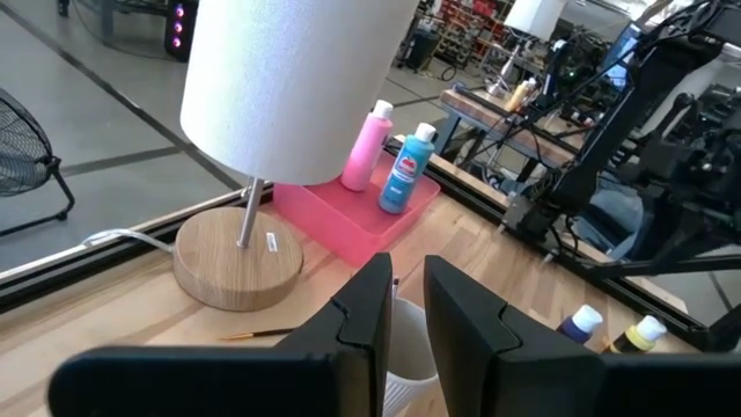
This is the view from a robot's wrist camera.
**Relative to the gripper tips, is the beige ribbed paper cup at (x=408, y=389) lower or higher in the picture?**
In the picture, the beige ribbed paper cup at (x=408, y=389) appears lower than the gripper tips.

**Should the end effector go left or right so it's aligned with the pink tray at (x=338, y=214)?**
Left!

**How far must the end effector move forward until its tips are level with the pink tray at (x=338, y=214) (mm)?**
Still 370 mm.

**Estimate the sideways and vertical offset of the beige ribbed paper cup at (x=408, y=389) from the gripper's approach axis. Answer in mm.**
It's 16 mm to the right and 163 mm down.

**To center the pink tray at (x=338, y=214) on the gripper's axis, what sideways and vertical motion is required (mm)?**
To center the pink tray at (x=338, y=214) on the tool axis, the gripper moves 57 mm to the left and 118 mm down.

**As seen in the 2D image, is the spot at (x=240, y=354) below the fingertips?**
Yes.

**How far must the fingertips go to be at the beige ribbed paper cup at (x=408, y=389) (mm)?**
It measures 202 mm.

